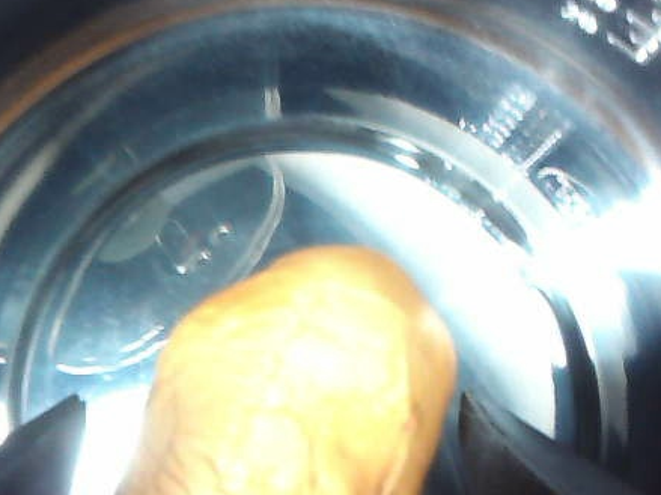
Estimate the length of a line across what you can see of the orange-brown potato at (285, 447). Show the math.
Physical size ≈ 4.0 cm
Endpoints: (146, 411), (420, 483)
Apparent size = √((420 − 146)² + (483 − 411)²) = 283 px
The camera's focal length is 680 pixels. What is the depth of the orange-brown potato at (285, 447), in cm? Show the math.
Distance = focal length × physical size ÷ apparent size = 680 × 4.0 ÷ 283 = 9.6 cm
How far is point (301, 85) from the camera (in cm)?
16.3
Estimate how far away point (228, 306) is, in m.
0.10
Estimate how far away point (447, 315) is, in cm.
16.3
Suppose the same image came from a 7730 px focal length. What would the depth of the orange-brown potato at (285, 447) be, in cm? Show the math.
Distance = focal length × physical size ÷ apparent size = 7730 × 4.0 ÷ 283 = 109.3 cm
